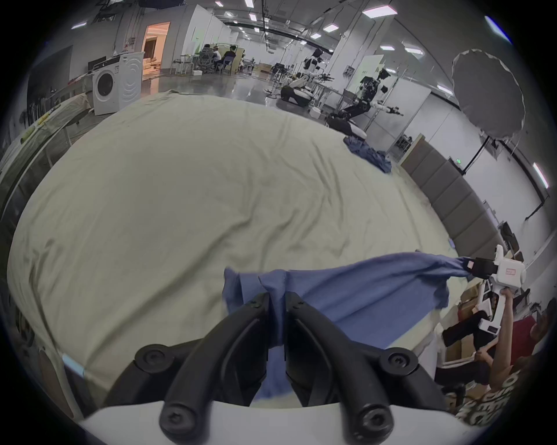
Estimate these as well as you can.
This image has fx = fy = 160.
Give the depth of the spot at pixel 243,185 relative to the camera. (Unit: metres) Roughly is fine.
0.31 m
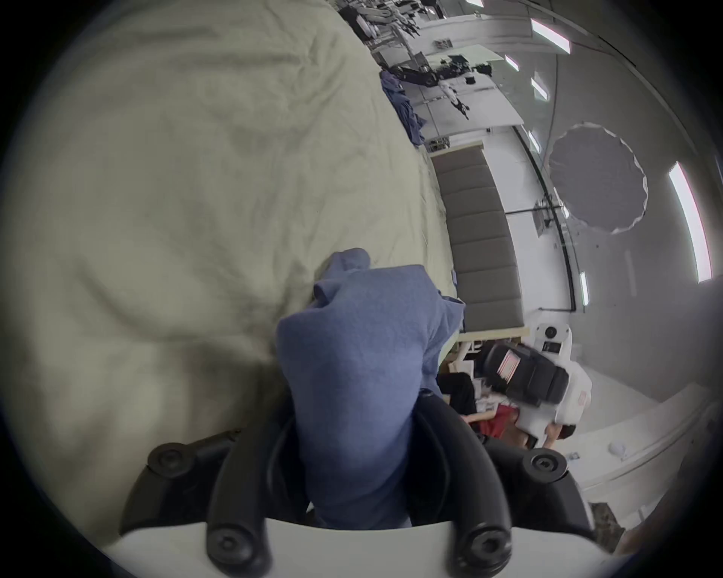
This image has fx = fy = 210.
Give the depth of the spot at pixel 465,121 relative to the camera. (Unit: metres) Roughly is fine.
2.06 m
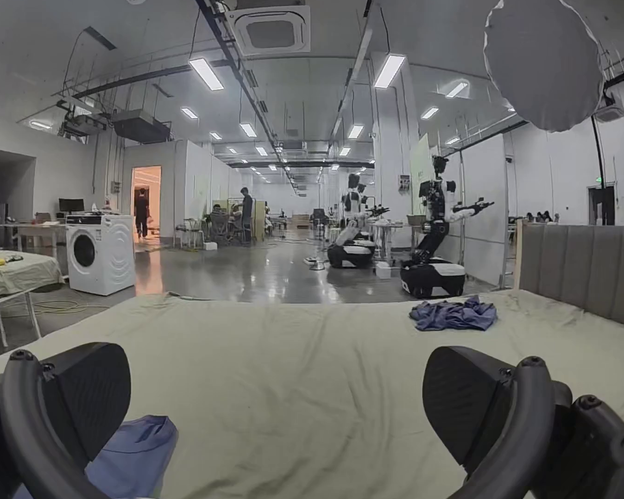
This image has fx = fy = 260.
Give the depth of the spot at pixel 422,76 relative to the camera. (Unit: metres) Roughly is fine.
6.30 m
